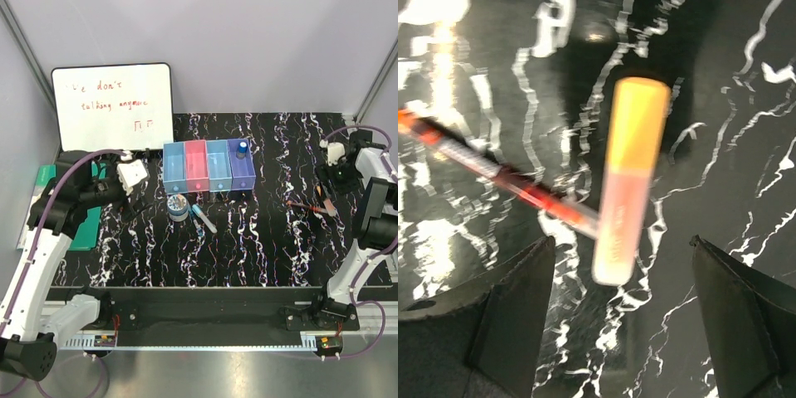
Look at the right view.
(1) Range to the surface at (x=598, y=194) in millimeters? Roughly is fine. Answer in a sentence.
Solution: The distance from the camera to the surface at (x=598, y=194) comes out to 194 millimeters.
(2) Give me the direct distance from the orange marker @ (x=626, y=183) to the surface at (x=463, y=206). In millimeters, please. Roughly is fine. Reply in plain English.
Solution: Straight-line distance, the orange marker @ (x=626, y=183) to the surface at (x=463, y=206): 107 millimeters.
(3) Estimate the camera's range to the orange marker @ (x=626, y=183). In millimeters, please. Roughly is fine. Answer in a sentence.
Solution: The orange marker @ (x=626, y=183) has a depth from the camera of 165 millimeters.
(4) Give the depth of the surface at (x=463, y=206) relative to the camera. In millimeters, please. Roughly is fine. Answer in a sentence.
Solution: The depth of the surface at (x=463, y=206) is 208 millimeters.
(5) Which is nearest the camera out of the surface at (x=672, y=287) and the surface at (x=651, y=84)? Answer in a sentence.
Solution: Of the two, the surface at (x=672, y=287) and the surface at (x=651, y=84), the one nearest the camera is the surface at (x=651, y=84).
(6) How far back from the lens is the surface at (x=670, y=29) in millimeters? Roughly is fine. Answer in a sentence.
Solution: The depth of the surface at (x=670, y=29) is 146 millimeters.
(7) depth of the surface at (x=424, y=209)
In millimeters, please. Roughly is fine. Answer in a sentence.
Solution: Relative to the camera, the surface at (x=424, y=209) sits at a depth of 212 millimeters.
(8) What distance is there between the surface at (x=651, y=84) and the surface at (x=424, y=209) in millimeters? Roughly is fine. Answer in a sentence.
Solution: The segment joining the surface at (x=651, y=84) and the surface at (x=424, y=209) has a length of 159 millimeters.
